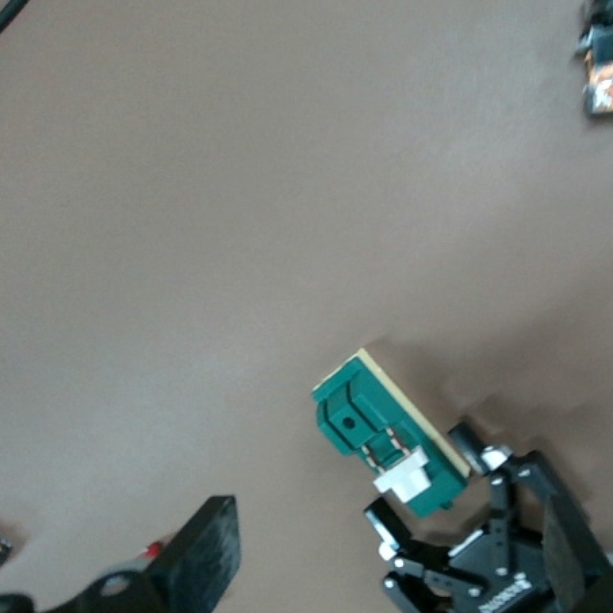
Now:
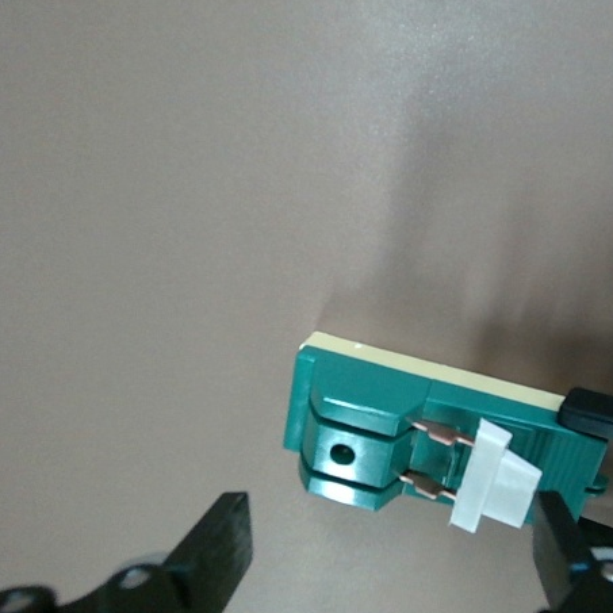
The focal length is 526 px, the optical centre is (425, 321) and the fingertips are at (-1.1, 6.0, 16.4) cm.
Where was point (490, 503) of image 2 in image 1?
[398, 484]
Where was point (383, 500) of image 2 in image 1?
[350, 453]
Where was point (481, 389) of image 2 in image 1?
[425, 431]
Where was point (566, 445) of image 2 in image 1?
[446, 479]
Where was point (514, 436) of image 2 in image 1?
[429, 462]
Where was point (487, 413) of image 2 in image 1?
[423, 445]
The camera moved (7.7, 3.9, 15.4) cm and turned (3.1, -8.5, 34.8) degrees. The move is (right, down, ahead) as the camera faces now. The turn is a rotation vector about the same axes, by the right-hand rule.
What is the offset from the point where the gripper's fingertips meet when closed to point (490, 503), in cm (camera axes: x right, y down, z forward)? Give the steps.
Same point in image 1: (398, 484)
Lens distortion: small
Corrected for the turn = (398, 484) rotated by (-3.1, 8.5, -34.8) degrees = (582, 479)
Disparity in x = 582 − 490 = 92 px
Pixels from centre = 582 − 425 = 157 px
Depth = (focal length × move right − pixels from centre × move ahead) / disparity = (526 × 7.7 − 157 × 15.4) / 92 = (4050.2 − 2417.8) / 92 = 1632.4 / 92 = 17.7 cm
Right of the camera = (x − centre x) × depth / focal length = (490 − 425) × 17.7 / 526 = 2.2 cm
Down from the camera = (y − centre y) × depth / focal length = (503 − 321) × 17.7 / 526 = 6.1 cm
Offset = (right, down, depth) − fingertips = (2.2, 6.1, 17.7) − (-1.1, 6.0, 16.4) = (3.3, 0.1, 1.3) cm
Would the fingertips close on that exact spot? maybe
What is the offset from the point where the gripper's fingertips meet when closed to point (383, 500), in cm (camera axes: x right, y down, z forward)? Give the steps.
Same point in image 1: (350, 453)
Lens distortion: small
Corrected for the turn = (350, 453) rotated by (-3.1, 8.5, -34.8) degrees = (522, 479)
Disparity in x = 522 − 383 = 139 px
Pixels from centre = 522 − 425 = 97 px
Depth = (focal length × move right − pixels from centre × move ahead) / disparity = (526 × 7.7 − 97 × 15.4) / 139 = (4050.2 − 1493.8) / 139 = 2556.4 / 139 = 18.4 cm
Right of the camera = (x − centre x) × depth / focal length = (383 − 425) × 18.4 / 526 = -1.5 cm
Down from the camera = (y − centre y) × depth / focal length = (500 − 321) × 18.4 / 526 = 6.3 cm
Offset = (right, down, depth) − fingertips = (-1.5, 6.3, 18.4) − (-1.1, 6.0, 16.4) = (-0.4, 0.3, 2.0) cm
Would the fingertips close on that exact spot? no
